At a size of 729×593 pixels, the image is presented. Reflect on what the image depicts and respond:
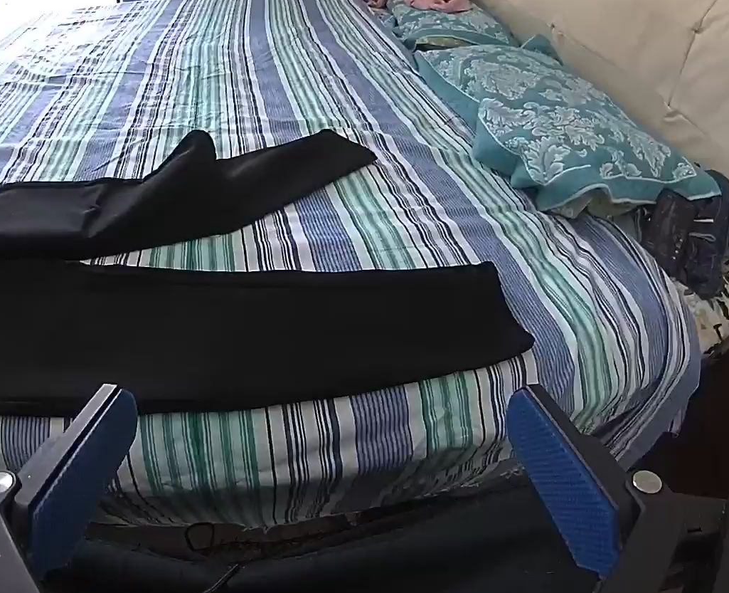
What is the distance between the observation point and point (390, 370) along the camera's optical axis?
40.3 cm

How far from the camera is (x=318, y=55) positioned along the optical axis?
993mm

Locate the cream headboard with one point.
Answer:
(668, 43)

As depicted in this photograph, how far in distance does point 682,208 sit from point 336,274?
1.968ft

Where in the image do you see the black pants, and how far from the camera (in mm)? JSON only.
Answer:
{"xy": [142, 320], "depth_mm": 382}

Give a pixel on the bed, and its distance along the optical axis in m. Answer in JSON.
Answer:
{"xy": [185, 85], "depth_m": 0.790}

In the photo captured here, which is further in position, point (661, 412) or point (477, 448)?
point (661, 412)

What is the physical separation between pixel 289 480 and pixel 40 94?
0.946m

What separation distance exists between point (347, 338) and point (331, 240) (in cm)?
15.2

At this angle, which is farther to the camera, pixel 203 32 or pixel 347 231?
pixel 203 32

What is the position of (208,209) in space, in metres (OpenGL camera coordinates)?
(-0.189, 0.104, -0.501)

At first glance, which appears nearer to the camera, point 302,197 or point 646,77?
point 302,197

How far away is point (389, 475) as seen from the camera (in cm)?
40.3

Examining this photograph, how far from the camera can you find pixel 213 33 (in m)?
1.065

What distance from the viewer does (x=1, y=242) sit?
0.377 m

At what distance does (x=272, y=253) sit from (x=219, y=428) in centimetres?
21.9

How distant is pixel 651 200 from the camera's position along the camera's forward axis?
0.632 meters

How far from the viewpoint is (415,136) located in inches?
29.92

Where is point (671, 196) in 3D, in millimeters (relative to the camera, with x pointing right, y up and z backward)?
(542, 159, -615)

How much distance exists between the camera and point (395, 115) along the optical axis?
0.813 m
